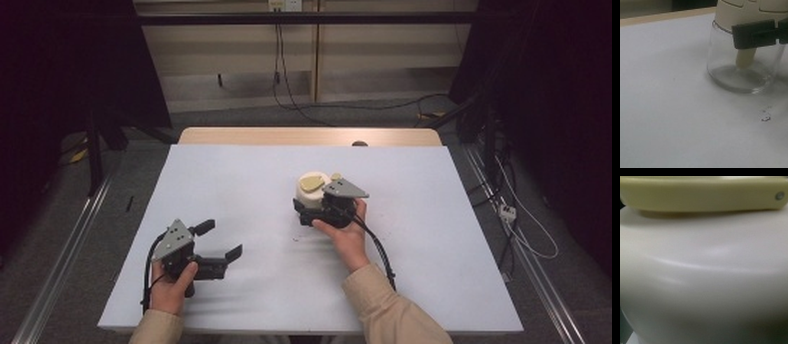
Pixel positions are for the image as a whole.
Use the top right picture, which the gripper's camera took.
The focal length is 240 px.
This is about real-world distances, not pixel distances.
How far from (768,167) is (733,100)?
9.2cm

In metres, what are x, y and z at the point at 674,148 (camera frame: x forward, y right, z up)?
(0.197, -0.025, -0.054)

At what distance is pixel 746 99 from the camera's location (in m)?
0.274

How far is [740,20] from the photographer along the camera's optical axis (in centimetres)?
23.8

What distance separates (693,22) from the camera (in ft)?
1.604

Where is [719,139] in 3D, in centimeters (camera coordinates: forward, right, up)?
(21.4, 1.4, -5.0)

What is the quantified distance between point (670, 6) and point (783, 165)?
71.03 inches

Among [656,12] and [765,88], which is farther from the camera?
[656,12]

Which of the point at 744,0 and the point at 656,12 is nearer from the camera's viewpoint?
the point at 744,0

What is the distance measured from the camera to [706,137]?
21.4 centimetres

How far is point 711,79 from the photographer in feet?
0.995

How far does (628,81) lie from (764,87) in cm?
15.7

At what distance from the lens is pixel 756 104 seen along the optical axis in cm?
27.0

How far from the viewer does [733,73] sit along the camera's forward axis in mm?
270

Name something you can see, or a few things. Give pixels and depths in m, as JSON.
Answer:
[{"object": "jar", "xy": [745, 65], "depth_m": 0.261}]

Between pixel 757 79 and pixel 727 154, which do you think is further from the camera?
pixel 757 79

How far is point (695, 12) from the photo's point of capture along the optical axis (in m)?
0.631

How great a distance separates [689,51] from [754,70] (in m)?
0.131
